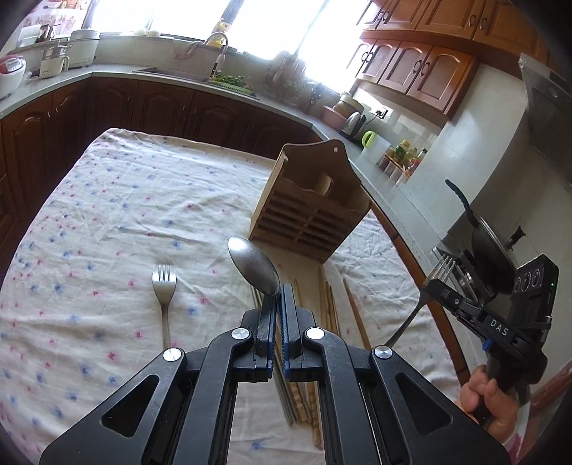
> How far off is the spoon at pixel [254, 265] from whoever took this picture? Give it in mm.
Roughly 111 millimetres.
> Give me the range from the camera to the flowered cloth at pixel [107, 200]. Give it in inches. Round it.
I'd estimate 10 inches.
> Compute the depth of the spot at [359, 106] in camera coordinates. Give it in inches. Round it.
That's 55 inches.
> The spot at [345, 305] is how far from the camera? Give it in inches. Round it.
Its depth is about 13 inches.
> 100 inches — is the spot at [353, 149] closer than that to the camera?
Yes.
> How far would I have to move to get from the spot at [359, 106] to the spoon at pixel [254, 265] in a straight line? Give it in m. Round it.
roughly 1.75 metres
